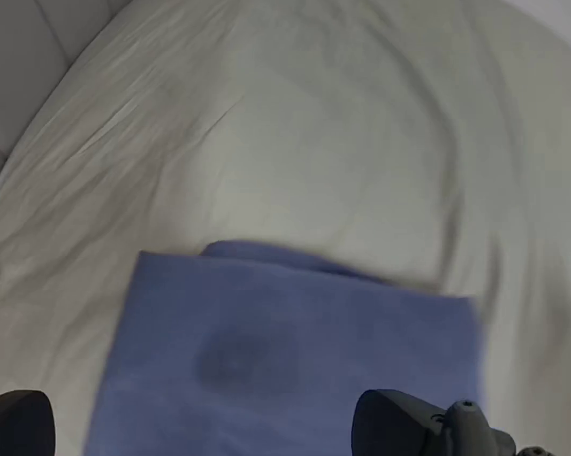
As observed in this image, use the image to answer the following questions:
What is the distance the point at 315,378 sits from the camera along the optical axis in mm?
170

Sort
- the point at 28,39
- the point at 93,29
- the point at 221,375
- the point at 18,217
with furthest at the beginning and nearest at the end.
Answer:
the point at 93,29
the point at 28,39
the point at 18,217
the point at 221,375

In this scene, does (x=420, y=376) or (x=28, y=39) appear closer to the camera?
(x=420, y=376)

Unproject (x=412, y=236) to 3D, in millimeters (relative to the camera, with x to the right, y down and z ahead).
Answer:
(97, 4, 222)

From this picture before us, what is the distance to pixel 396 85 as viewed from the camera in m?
0.298

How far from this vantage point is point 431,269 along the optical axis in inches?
8.38

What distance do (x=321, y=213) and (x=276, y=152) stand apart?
6.2 centimetres

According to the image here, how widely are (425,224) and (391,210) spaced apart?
3.0 cm

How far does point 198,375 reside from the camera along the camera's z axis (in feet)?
0.527

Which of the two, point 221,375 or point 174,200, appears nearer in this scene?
point 221,375

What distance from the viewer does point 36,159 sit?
0.720 ft

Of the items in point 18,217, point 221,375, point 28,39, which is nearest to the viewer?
point 221,375

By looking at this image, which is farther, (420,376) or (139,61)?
(139,61)

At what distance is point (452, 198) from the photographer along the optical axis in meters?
0.243

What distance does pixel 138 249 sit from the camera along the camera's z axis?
192mm

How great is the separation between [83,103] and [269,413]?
333 mm

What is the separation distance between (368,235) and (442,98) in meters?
0.210

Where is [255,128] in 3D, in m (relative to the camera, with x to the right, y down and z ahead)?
(-0.022, -0.085, 0.250)

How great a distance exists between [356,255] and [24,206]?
10.88 inches

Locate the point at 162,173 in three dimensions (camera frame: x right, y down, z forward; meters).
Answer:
(-0.093, -0.044, 0.222)

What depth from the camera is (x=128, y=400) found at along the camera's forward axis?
146 millimetres

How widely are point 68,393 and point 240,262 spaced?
0.482 ft

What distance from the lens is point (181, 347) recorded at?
0.166m
